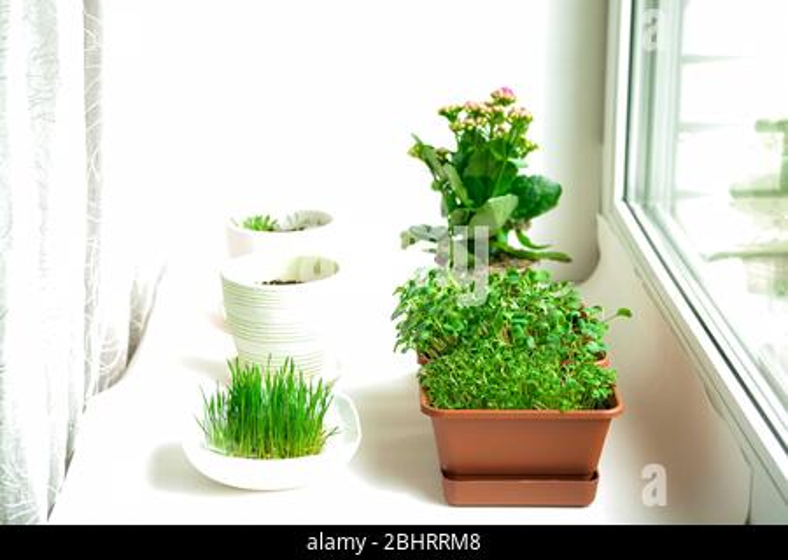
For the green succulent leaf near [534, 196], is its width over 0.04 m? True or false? True
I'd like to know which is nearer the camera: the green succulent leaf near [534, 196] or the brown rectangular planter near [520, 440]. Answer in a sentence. The brown rectangular planter is closest.
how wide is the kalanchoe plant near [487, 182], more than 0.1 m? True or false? True
